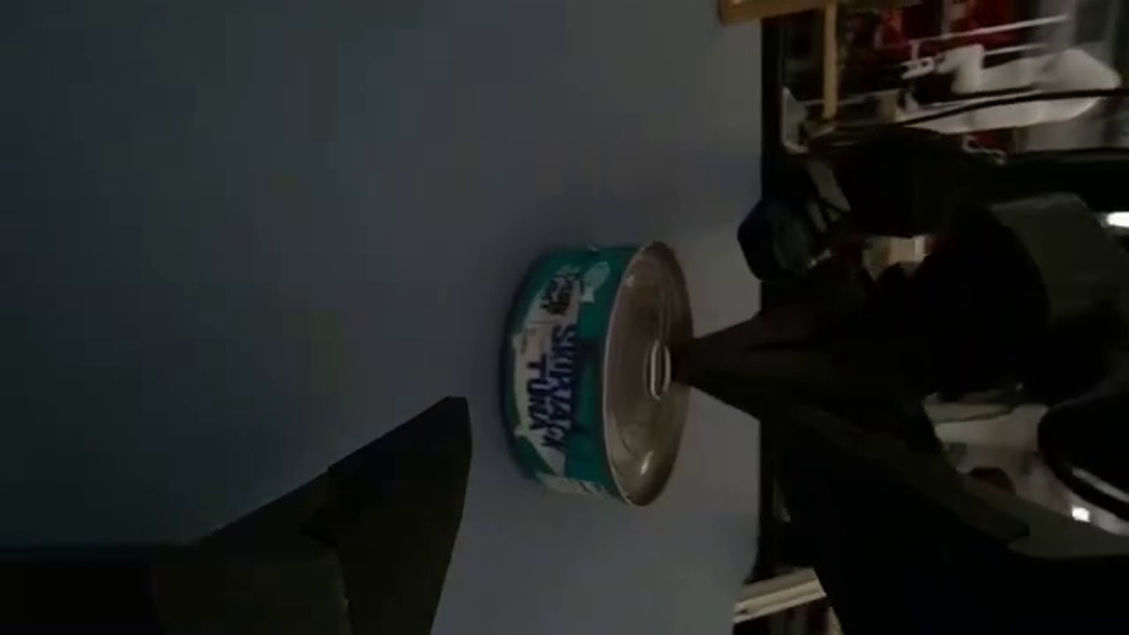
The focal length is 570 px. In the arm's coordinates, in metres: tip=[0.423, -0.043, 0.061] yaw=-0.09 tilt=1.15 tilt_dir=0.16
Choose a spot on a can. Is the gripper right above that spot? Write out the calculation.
Can: at (593, 403)
Going straight down, the gripper lands at: (374, 390)
Error right in the picture ≈ 0.056 m
Error up in the picture ≈ -0.013 m
Picture right, in the arm's axes = (cos(yaw), sin(yaw)) = (cos(-0.09), sin(-0.09)) = (0.996, -0.090)
Picture up, in the arm's axes = (-sin(yaw), cos(yaw)) = (0.090, 0.996)
Move = error right · picture right + error up · picture up = 0.056 · (0.996, -0.090) + (-0.013) · (0.090, 0.996) = (0.055, -0.018) m
Goal = tip + move = (0.423, -0.043) + (0.055, -0.018) = (0.478, -0.061) m
Length of the move = √(0.055² + (-0.018)²) = 0.058 m
Lined up (within 0.02 m)? 0.058 ≥ 0.02, so no
